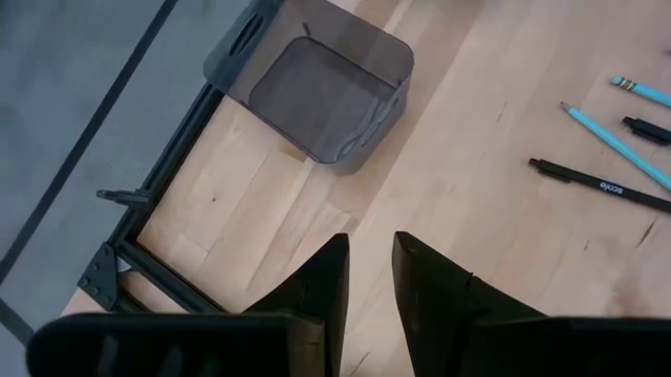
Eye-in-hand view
Question: Can you tell how much farther the camera is from the point at column 20, row 43 than from the point at column 521, row 42 in metres? No need to be exact. Tell me briefly.
Answer: 1.49 m more distance.

Question: Can you tell how far the point at column 171, row 67 is from the camera in metres? No need to be exact. Tell me briefly.
Answer: Estimated at 1.60 m.

Question: Guess how far the point at column 476, row 221 is from the lens. I need it in metres. No need to be exact. Tell me briefly.
Answer: 0.34 m.

Question: Which would the camera see as farther away: the point at column 405, row 168 or the point at column 56, row 24? Tell me briefly.
Answer: The point at column 56, row 24, I'd say.

Question: From the camera, how far is the point at column 265, row 205 in metres? No need to be exact. Tell me briefly.
Answer: About 0.40 m from the camera.

Question: Calculate the distance from the point at column 20, row 43 to the point at column 521, row 42. I need it in metres. No need to be exact. Tell me briefly.
Answer: That's roughly 2.54 m.

Question: The point at column 405, row 168 is how far from the point at column 265, row 205 in metres? No need to be exact. Tell me briefly.
Answer: I get 0.17 m.

